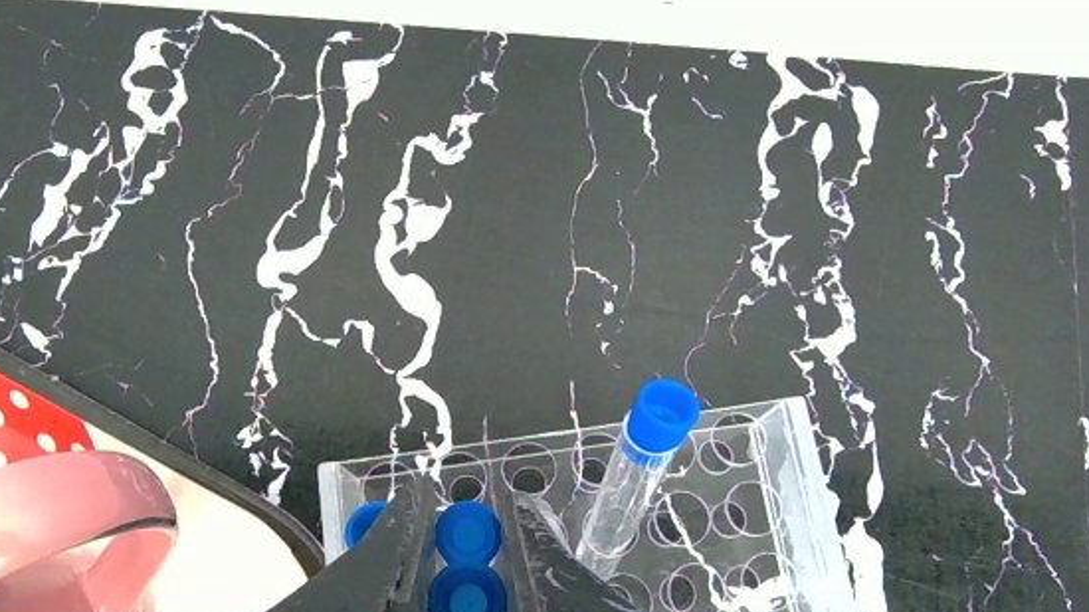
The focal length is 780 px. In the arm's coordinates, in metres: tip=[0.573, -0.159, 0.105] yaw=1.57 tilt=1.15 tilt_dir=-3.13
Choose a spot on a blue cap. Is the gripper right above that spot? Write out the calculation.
Blue cap: pixel (466, 593)
Where the gripper would land: (474, 511)
Error right in the picture ≈ 0.000 m
Error up in the picture ≈ -0.017 m
Picture right, in the arm's axes = (cos(yaw), sin(yaw)) = (cos(1.57), sin(1.57)) = (0.001, 1.000)
Picture up, in the arm's axes = (-sin(yaw), cos(yaw)) = (-1.000, 0.001)
Move = error right × picture right + error up × picture up = 0.000 × (0.001, 1.000) + (-0.017) × (-1.000, 0.001) = (0.017, 0.000) m
New position = tip + move = (0.573, -0.159) + (0.017, 0.000) = (0.590, -0.159) m
Length of the move = √(0.017² + 0.000²) = 0.017 m
Lined up (within 0.02 m)? 0.017 < 0.02, so yes
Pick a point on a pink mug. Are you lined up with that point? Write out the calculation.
Pink mug: pixel (56, 537)
Where the gripper would land: (474, 511)
Error right in the picture ≈ -0.071 m
Error up in the picture ≈ -0.008 m
Picture right, in the arm's axes = (cos(yaw), sin(yaw)) = (cos(1.57), sin(1.57)) = (0.001, 1.000)
Picture up, in the arm's axes = (-sin(yaw), cos(yaw)) = (-1.000, 0.001)
Move = error right × picture right + error up × picture up = -0.071 × (0.001, 1.000) + (-0.008) × (-1.000, 0.001) = (0.008, -0.071) m
New position = tip + move = (0.573, -0.159) + (0.008, -0.071) = (0.581, -0.230) m
Length of the move = √(0.008² + (-0.071)²) = 0.071 m
Lined up (within 0.02 m)? 0.071 ≥ 0.02, so no
